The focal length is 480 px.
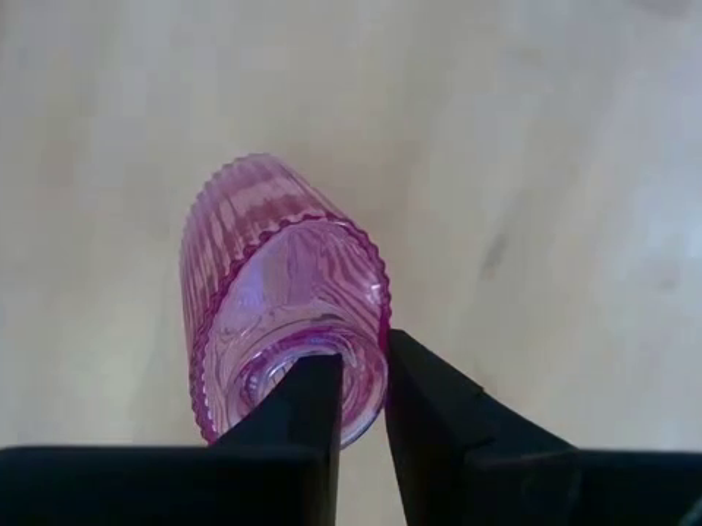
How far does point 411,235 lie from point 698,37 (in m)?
0.154

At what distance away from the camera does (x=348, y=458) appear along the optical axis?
0.236 m

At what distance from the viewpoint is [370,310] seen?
0.334 feet

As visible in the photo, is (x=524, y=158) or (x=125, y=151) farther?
(x=524, y=158)

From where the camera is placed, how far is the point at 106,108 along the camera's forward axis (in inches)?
7.61

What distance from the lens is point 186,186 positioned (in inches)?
8.00

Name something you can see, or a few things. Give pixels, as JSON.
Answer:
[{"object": "pink vase", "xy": [272, 285]}]

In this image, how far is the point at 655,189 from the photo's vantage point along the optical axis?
233mm

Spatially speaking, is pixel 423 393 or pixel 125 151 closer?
pixel 423 393

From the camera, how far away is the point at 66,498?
0.034 metres

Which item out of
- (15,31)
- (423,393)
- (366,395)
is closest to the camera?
(423,393)

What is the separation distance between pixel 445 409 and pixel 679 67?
9.11 inches

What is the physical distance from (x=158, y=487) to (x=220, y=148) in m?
0.186

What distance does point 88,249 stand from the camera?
0.662 feet

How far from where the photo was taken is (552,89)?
21.8 cm

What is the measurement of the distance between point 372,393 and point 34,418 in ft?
0.647

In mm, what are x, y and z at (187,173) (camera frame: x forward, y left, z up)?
(203, 71, 39)

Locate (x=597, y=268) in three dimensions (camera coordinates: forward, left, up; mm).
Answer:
(236, -118, -3)
